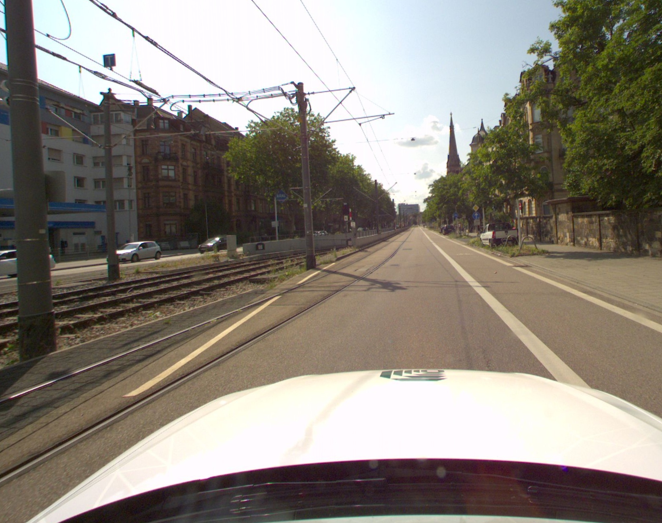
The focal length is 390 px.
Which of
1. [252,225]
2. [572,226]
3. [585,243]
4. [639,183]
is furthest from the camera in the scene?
[252,225]

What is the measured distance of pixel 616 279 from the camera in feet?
28.2

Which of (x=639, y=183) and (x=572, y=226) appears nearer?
(x=639, y=183)

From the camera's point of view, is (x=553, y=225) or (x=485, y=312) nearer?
(x=485, y=312)

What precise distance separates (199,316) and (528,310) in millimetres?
5874

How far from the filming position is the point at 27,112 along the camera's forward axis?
5.99 metres

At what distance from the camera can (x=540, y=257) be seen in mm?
14981

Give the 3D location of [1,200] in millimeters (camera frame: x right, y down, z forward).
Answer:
(-23311, -4634, 33491)

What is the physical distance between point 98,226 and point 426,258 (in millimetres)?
51254

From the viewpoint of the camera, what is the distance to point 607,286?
25.9ft

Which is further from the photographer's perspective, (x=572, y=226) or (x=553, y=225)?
(x=553, y=225)

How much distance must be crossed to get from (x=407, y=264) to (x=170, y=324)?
32.0 ft

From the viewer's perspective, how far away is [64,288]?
15.8 meters

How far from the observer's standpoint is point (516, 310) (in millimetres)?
6484

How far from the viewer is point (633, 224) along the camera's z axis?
12923 millimetres

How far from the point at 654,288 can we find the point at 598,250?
9.48 meters

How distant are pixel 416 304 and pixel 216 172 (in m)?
62.2

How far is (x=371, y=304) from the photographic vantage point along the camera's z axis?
305 inches

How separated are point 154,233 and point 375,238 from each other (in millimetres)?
31427

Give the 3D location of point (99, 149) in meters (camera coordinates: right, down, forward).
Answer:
(-28.58, -14.33, 55.54)

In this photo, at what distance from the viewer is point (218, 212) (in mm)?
55452

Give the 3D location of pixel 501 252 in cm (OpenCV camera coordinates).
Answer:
(848, -39, 1821)

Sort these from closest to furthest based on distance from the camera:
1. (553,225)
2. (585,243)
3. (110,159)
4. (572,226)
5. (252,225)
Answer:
(585,243), (572,226), (553,225), (110,159), (252,225)
